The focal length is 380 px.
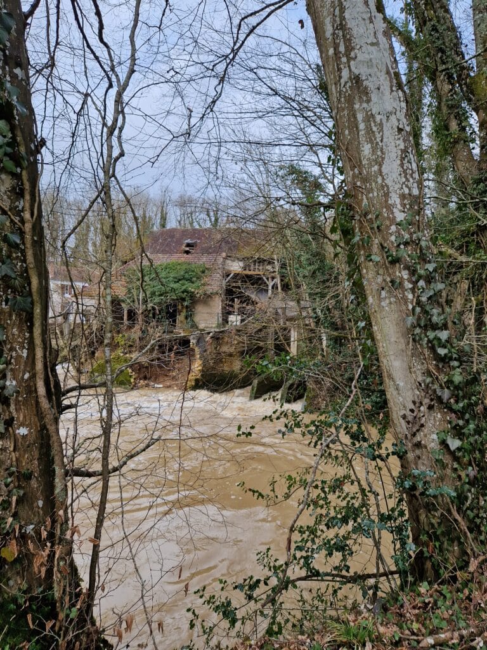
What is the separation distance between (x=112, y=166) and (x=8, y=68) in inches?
29.4

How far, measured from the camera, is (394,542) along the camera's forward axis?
2.80m

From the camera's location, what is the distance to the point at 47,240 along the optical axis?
2824 mm

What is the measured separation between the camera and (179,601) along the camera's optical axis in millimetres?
4301

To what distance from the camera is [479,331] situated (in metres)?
5.02

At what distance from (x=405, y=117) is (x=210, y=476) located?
21.2 feet

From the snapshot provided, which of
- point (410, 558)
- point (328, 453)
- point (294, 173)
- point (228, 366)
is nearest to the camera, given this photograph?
point (410, 558)

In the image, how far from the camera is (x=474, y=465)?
2.47 m

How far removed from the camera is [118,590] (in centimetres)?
454

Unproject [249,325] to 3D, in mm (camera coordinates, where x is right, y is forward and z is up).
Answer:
(119, 7578, -19)

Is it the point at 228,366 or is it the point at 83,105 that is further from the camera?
the point at 228,366

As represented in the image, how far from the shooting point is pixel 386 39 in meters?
2.84

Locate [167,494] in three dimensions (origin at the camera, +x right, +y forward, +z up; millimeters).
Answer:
(-1267, 6379, -2802)

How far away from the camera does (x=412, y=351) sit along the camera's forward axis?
265 cm

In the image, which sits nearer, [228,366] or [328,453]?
[328,453]

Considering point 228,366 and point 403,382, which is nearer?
point 403,382

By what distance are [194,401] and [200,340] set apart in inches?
492

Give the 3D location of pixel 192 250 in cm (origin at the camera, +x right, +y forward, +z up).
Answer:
(-261, 1964, 380)

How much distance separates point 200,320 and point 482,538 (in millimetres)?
15379

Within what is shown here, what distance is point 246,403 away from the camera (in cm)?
1328

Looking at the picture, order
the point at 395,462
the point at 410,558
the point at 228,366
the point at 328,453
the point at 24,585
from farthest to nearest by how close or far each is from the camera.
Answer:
the point at 228,366 > the point at 395,462 > the point at 328,453 > the point at 410,558 > the point at 24,585

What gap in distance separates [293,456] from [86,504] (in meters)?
4.11

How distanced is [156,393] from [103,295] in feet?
32.9
